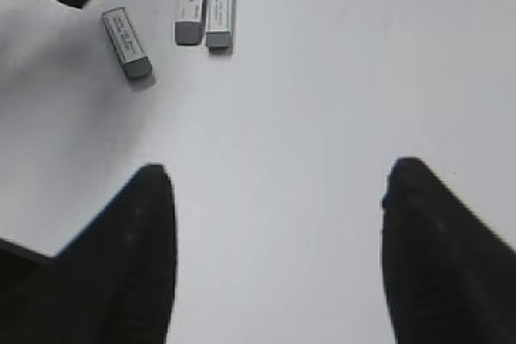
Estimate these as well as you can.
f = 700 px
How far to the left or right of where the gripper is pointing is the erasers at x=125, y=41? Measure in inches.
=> To line the gripper up with the erasers at x=125, y=41, it needs to move 3.5 in left.
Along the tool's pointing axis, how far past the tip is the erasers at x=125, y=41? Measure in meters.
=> To be level with the erasers at x=125, y=41, the gripper must still advance 0.292 m.
